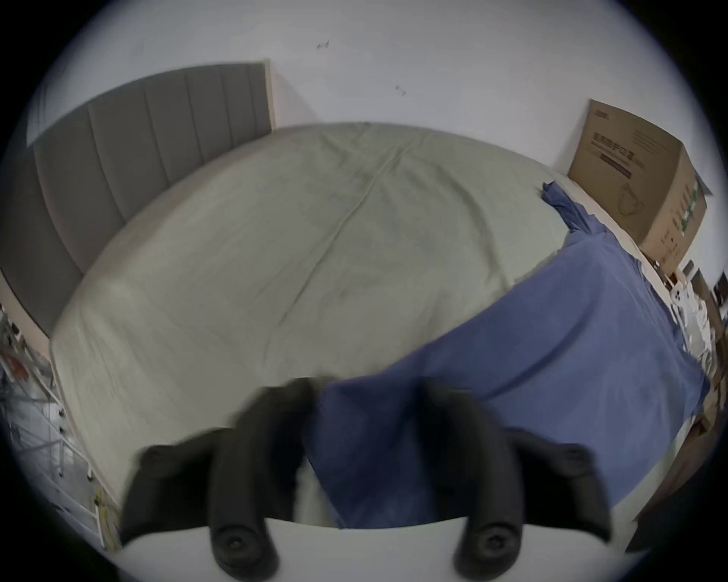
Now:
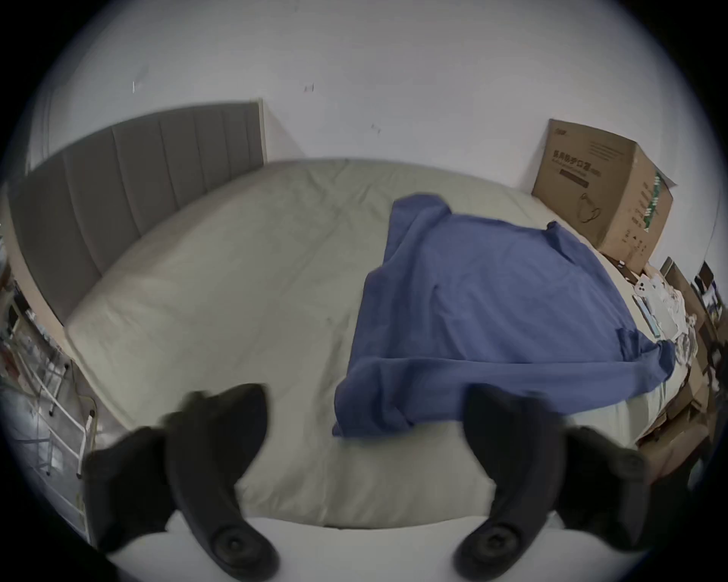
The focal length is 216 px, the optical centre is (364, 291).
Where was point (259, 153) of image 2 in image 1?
[266, 118]
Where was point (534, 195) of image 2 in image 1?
[571, 178]
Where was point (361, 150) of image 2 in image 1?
[383, 114]
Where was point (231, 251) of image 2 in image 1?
[216, 236]
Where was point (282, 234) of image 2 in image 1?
[287, 209]
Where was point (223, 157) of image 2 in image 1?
[223, 123]
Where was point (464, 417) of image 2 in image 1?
on the gripper
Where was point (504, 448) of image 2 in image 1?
on the gripper
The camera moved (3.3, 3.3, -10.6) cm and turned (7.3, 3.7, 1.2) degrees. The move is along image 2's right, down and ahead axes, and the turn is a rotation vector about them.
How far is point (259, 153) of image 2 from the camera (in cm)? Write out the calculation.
Match in image 1: (266, 118)
Lens distortion: too large to triangulate
Depth by eye ≈ 85.2 cm
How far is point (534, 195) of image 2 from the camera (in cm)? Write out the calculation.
Match in image 1: (571, 178)
Lens distortion: too large to triangulate
Depth by eye ≈ 89.7 cm
